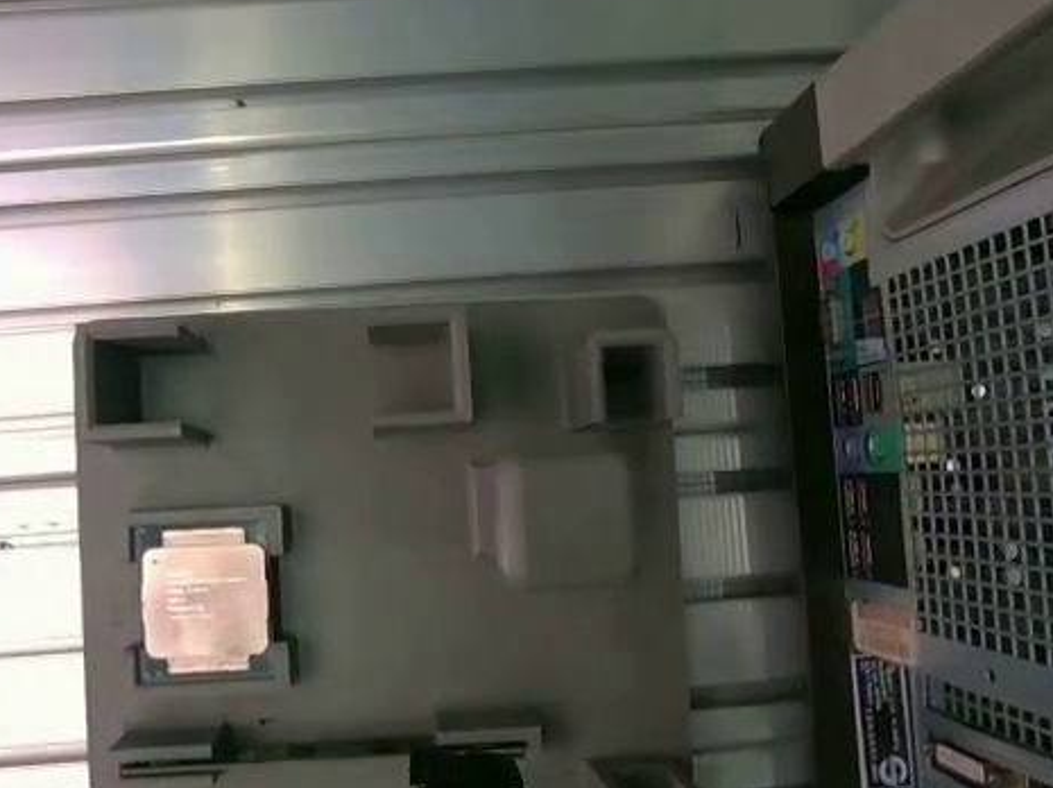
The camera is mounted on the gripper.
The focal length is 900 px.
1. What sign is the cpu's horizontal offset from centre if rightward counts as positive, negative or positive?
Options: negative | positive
negative
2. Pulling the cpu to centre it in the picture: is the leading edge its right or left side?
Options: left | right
right
